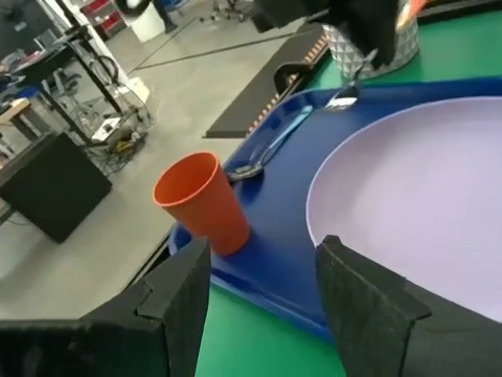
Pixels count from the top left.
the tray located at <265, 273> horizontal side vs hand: Right.
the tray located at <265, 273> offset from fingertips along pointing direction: 21.6 cm.
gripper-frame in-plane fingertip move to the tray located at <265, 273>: Right by 2.5 cm and down by 15.2 cm.
